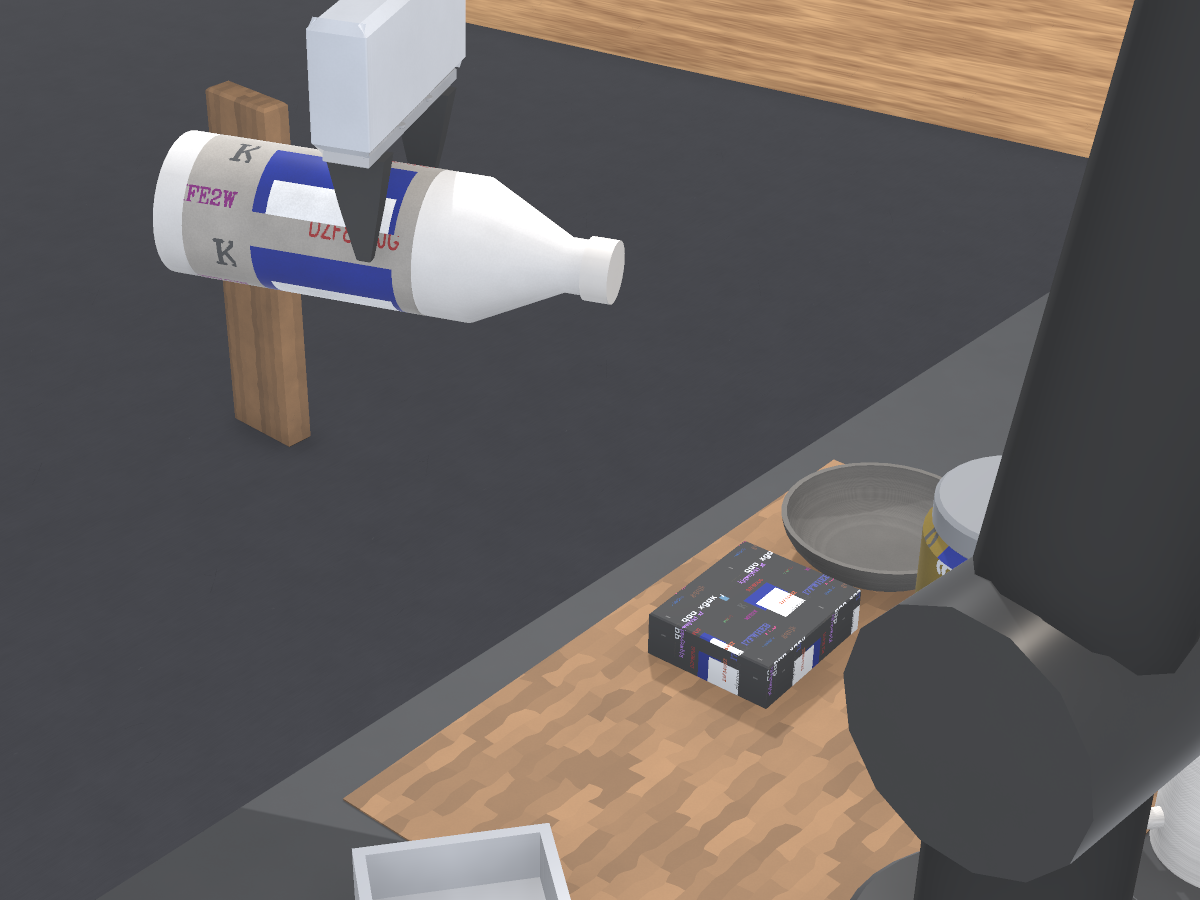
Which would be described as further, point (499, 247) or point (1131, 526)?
point (499, 247)

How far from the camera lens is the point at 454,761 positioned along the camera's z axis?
980 millimetres

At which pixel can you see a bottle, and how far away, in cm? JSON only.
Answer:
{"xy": [421, 242], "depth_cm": 92.0}

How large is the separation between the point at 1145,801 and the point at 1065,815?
0.075m

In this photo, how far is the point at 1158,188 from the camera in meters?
0.597

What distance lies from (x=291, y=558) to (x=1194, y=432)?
76.68 inches

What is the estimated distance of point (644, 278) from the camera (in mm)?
3166

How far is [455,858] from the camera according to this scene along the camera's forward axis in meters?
0.892

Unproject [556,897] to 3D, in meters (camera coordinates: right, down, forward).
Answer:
(-0.019, 0.191, 0.863)

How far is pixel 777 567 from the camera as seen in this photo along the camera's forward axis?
1.079 metres

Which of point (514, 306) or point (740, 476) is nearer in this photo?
point (514, 306)

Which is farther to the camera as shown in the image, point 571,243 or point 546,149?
point 546,149

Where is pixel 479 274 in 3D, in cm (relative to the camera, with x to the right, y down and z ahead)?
(-5.5, -8.0, 92.1)

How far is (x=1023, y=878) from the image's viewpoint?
28.32 inches

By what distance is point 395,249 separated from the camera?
36.36 inches

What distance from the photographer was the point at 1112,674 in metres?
0.691

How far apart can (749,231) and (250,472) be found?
1040 millimetres

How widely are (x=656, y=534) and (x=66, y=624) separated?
72.6 cm
